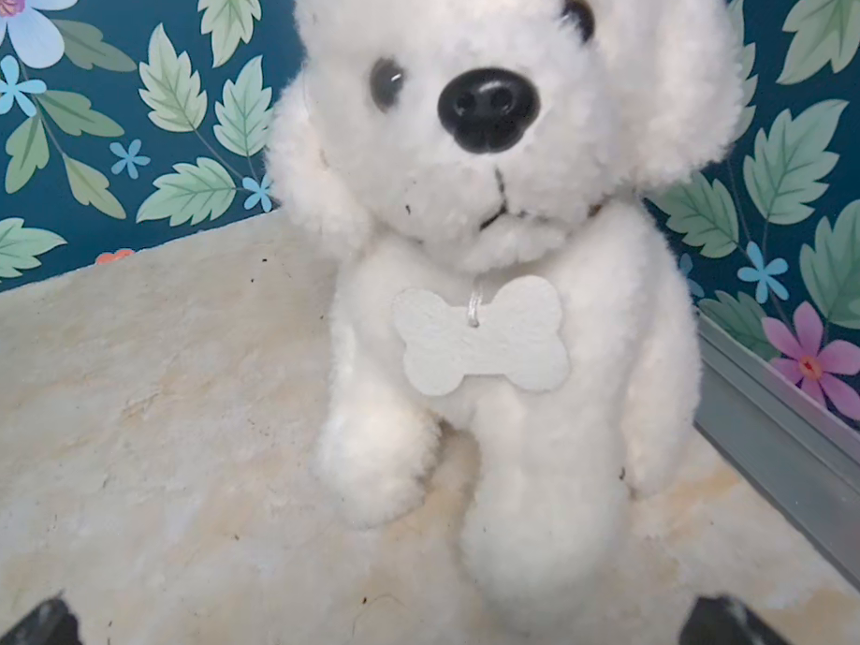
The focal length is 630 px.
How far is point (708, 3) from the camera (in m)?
0.171
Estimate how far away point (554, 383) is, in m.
0.191
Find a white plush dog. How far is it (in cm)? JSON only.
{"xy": [519, 82], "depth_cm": 14.6}
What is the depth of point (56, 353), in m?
0.395
